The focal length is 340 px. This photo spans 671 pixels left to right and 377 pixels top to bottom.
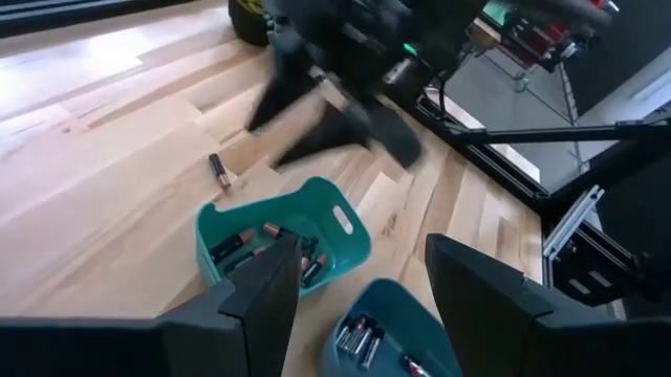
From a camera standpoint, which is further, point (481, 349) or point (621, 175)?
point (621, 175)

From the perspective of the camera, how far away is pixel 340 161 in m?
0.484

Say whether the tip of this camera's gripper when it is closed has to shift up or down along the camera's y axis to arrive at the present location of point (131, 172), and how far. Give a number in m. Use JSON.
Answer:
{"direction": "up", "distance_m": 0.038}

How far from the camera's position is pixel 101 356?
0.035m

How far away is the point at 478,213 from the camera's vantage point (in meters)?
0.572

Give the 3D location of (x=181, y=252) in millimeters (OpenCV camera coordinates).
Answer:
(-143, 56, 309)

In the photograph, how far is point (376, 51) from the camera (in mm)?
210

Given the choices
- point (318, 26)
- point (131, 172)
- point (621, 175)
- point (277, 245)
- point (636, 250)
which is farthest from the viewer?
point (636, 250)

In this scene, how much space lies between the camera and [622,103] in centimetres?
343.9

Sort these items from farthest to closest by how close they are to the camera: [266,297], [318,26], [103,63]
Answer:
[103,63]
[318,26]
[266,297]

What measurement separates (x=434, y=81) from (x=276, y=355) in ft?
2.114

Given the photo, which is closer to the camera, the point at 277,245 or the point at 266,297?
the point at 266,297

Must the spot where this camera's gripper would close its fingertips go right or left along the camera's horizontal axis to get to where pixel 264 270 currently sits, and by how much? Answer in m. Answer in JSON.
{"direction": "left", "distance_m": 0.027}

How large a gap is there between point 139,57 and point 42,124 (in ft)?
0.500

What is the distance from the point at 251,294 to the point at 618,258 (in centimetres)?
84.1

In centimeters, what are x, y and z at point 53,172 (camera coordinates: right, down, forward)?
(-25.2, -1.7, 29.8)

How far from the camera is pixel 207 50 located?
0.492 meters

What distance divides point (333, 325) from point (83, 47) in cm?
42.2

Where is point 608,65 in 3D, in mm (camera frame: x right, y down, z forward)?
(2777, -1297, 3444)

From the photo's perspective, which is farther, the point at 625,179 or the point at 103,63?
the point at 625,179

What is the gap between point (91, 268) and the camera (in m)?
0.270

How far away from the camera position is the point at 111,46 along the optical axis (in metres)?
0.412

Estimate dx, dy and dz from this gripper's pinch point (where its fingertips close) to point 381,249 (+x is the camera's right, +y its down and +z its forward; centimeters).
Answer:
(4.4, 5.3, 31.4)

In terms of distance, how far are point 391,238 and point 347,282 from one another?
0.329ft

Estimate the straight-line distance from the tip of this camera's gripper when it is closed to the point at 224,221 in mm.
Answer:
235

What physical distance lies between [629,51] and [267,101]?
170.25 inches

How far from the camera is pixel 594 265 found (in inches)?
26.19
